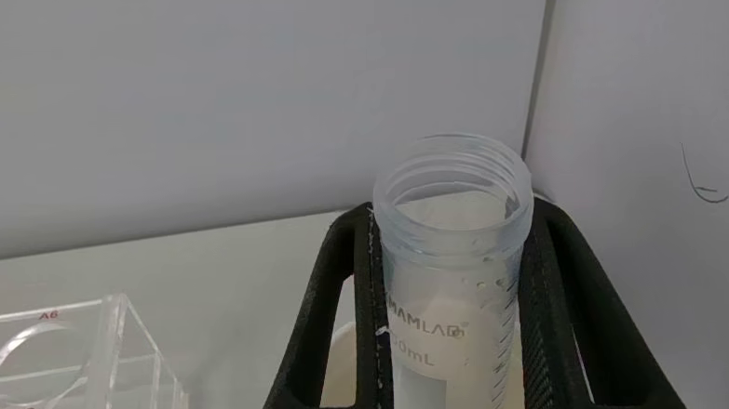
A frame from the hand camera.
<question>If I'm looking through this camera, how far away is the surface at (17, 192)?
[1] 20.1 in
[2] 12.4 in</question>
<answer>2</answer>
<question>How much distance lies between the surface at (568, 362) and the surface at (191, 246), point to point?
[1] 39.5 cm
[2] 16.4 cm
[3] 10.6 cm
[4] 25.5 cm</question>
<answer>4</answer>
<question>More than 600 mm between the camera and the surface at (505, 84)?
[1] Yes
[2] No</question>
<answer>2</answer>
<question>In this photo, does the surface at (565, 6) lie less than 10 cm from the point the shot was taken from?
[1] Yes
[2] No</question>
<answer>2</answer>
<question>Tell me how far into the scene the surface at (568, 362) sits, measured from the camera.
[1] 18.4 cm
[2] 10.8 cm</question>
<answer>2</answer>
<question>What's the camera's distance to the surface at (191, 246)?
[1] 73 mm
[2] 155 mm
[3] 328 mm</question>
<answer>3</answer>
